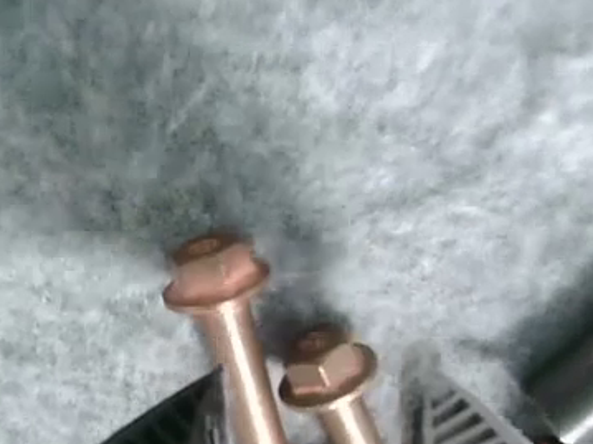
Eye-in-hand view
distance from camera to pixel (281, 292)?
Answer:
Pixel (281, 292) sits about 146 mm away.
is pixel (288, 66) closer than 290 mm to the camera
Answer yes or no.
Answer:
yes
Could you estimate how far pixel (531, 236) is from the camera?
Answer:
I'd estimate 145 mm.
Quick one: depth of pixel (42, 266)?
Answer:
I'd say 142 mm.
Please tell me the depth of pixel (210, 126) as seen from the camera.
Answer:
137 mm.
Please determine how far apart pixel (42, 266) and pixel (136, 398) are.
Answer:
approx 33 mm
